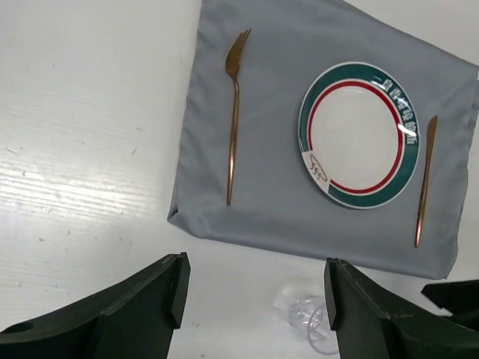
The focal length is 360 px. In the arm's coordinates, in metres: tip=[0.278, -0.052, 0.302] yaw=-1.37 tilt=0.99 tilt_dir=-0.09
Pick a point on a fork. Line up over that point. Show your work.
Fork: at (233, 59)
Going straight down, the gripper lands at: (164, 248)
Error right in the picture ≈ 0.075 m
Error up in the picture ≈ 0.230 m
Picture right, in the arm's axes = (cos(yaw), sin(yaw)) = (cos(-1.37), sin(-1.37)) = (0.199, -0.980)
Picture up, in the arm's axes = (-sin(yaw), cos(yaw)) = (0.980, 0.199)
Move = error right × picture right + error up × picture up = 0.075 × (0.199, -0.980) + 0.230 × (0.980, 0.199) = (0.240, -0.028) m
New position = tip + move = (0.278, -0.052) + (0.240, -0.028) = (0.518, -0.080) m
Distance to move = √(0.240² + (-0.028)²) = 0.242 m
Lined up to begin with (within 0.02 m)? 0.242 ≥ 0.02, so no
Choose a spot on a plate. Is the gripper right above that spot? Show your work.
Plate: at (357, 124)
Going straight down, the gripper lands at: (164, 248)
Error right in the picture ≈ 0.260 m
Error up in the picture ≈ 0.174 m
Picture right, in the arm's axes = (cos(yaw), sin(yaw)) = (cos(-1.37), sin(-1.37)) = (0.199, -0.980)
Picture up, in the arm's axes = (-sin(yaw), cos(yaw)) = (0.980, 0.199)
Move = error right × picture right + error up × picture up = 0.260 × (0.199, -0.980) + 0.174 × (0.980, 0.199) = (0.222, -0.220) m
New position = tip + move = (0.278, -0.052) + (0.222, -0.220) = (0.500, -0.272) m
Distance to move = √(0.222² + (-0.220)²) = 0.313 m
Lined up (within 0.02 m)? 0.313 ≥ 0.02, so no
